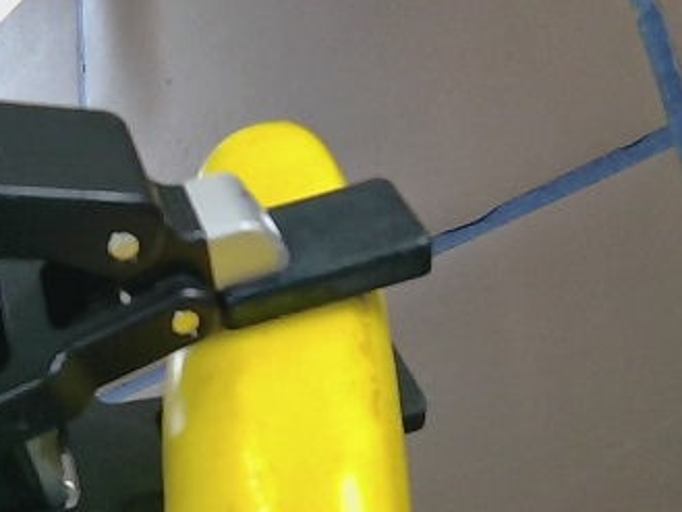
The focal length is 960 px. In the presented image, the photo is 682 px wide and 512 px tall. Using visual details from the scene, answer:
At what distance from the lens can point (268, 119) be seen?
568 mm

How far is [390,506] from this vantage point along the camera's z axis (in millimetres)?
143

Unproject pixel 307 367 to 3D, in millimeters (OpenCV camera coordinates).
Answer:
(-5, 18, 153)

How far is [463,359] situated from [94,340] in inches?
11.84

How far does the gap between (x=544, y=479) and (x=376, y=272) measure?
10.29 inches

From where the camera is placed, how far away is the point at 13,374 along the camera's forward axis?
0.491 ft

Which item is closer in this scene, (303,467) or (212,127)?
(303,467)

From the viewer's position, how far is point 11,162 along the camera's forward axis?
138mm

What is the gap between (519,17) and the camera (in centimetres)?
46.5

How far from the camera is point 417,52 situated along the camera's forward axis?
0.501 m

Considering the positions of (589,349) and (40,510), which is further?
(589,349)

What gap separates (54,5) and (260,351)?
2.329 feet

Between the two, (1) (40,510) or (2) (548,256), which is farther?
(2) (548,256)

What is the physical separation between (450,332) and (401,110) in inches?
4.86

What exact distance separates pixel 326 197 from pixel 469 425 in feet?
0.908

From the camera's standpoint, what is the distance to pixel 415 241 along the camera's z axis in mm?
161

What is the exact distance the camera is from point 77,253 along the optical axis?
5.65 inches

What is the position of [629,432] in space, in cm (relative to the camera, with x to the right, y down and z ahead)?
(10.9, 6.8, 37.7)

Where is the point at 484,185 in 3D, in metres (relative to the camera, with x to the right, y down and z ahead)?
(0.065, -0.032, 0.453)

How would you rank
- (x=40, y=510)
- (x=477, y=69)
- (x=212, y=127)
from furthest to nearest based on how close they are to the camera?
(x=212, y=127), (x=477, y=69), (x=40, y=510)

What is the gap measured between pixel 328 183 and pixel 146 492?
6.8 cm

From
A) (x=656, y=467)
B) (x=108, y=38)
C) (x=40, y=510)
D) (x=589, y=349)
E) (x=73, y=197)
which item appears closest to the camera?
(x=73, y=197)

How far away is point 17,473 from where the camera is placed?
0.526 feet
